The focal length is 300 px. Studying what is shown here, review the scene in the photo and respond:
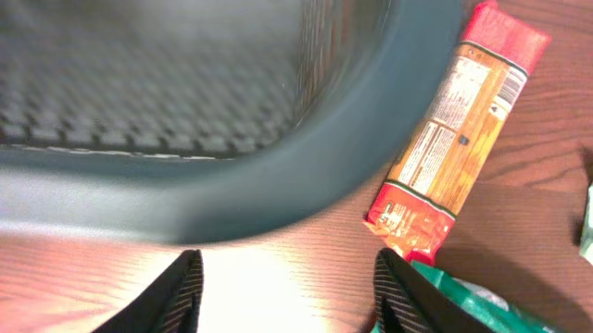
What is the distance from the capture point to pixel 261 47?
327 mm

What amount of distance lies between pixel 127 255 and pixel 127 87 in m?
0.189

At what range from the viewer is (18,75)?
32.5 cm

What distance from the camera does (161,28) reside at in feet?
1.077

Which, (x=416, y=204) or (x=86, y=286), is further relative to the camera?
(x=86, y=286)

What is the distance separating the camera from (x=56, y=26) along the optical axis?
0.328 m

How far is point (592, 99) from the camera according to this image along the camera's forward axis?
353 mm

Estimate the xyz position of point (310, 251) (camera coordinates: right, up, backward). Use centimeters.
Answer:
(1.9, -9.8, -34.1)

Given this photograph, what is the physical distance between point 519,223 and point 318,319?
256 millimetres

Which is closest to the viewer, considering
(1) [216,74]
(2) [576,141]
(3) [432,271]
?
(3) [432,271]

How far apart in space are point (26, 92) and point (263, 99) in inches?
10.17

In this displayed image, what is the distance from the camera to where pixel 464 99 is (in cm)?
32.2

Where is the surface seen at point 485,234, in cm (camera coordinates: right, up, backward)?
(21.9, -8.0, -34.2)

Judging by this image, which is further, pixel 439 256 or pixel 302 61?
pixel 439 256

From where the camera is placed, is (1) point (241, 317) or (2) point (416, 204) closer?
(2) point (416, 204)

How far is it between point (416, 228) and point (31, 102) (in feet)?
1.415

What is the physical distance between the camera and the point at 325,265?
13.39 inches

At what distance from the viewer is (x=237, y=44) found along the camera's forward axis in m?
0.327

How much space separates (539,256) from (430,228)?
14.9 centimetres

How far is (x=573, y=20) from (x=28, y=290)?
71.2 cm

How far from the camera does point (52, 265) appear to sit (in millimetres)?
340

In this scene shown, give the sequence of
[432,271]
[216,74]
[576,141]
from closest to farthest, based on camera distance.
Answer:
1. [432,271]
2. [216,74]
3. [576,141]

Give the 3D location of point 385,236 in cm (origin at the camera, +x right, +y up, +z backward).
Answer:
(9.9, -7.6, -32.2)
